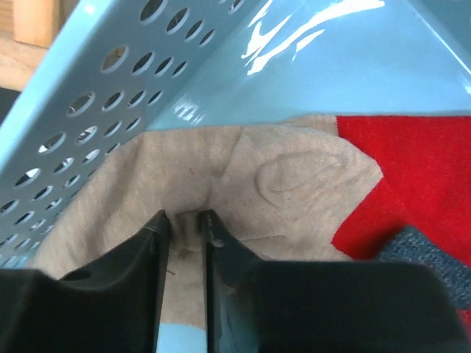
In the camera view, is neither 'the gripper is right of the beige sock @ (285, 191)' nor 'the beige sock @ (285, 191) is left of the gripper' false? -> No.
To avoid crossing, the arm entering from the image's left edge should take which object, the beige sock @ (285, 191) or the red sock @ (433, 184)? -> The beige sock.
